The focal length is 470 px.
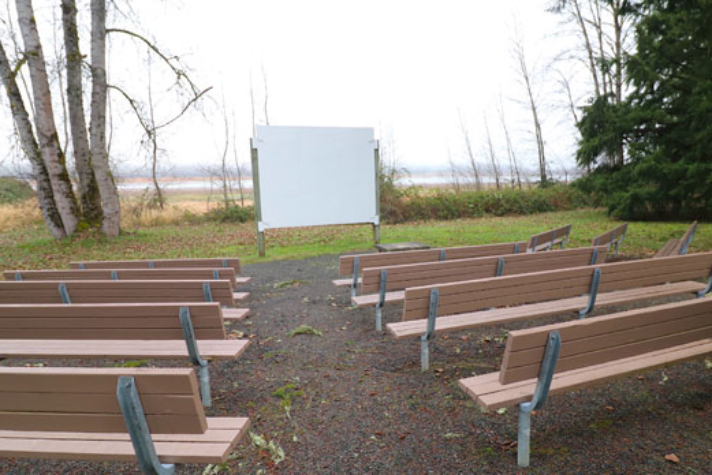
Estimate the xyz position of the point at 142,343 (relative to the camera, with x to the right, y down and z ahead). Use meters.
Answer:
(-1.49, 0.76, 3.47)

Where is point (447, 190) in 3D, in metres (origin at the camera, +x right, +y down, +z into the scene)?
(4.32, -2.17, 21.82)

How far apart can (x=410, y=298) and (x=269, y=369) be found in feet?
4.62

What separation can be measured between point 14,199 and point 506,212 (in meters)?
22.4

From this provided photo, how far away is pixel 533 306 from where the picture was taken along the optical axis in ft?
13.3

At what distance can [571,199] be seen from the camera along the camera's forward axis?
19.9 m

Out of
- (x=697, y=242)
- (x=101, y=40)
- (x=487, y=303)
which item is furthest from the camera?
(x=101, y=40)

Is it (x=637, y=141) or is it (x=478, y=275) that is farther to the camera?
(x=637, y=141)

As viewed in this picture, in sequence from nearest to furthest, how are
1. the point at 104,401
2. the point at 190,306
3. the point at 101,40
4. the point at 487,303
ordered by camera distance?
the point at 104,401, the point at 190,306, the point at 487,303, the point at 101,40

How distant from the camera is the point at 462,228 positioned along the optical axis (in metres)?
14.6

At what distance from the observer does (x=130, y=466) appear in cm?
267

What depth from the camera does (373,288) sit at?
15.0 ft

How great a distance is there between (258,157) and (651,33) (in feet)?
43.1

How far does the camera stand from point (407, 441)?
8.78 ft

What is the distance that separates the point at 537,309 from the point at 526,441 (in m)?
1.83

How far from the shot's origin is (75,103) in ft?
40.7

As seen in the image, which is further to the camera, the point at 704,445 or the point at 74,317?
the point at 74,317

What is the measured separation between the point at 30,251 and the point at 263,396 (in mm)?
9754

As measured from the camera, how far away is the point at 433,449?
2.56 metres

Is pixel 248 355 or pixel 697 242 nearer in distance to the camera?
pixel 248 355

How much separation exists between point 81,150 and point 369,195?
24.8 feet

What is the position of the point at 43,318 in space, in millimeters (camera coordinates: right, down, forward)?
(-2078, 553, 3354)

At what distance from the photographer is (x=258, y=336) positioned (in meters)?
4.91
